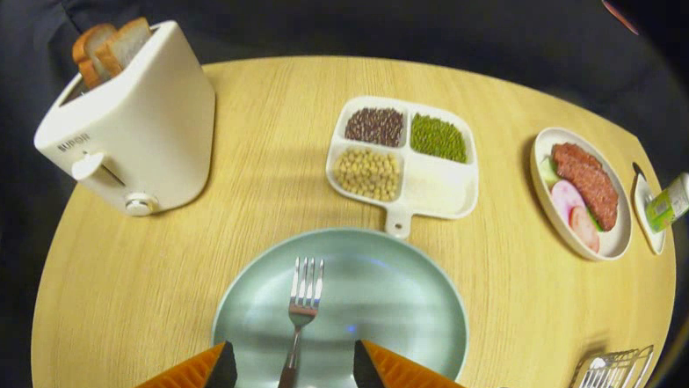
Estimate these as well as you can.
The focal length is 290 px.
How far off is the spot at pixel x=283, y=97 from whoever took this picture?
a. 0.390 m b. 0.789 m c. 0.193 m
a. 0.390 m
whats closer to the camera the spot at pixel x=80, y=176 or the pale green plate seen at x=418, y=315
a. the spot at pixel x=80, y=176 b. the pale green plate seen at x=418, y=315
a. the spot at pixel x=80, y=176
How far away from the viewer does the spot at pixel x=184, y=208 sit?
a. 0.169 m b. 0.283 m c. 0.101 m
b. 0.283 m
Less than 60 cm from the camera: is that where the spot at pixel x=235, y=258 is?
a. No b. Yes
b. Yes
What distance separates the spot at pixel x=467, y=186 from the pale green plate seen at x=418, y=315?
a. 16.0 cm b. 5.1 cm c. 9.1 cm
a. 16.0 cm
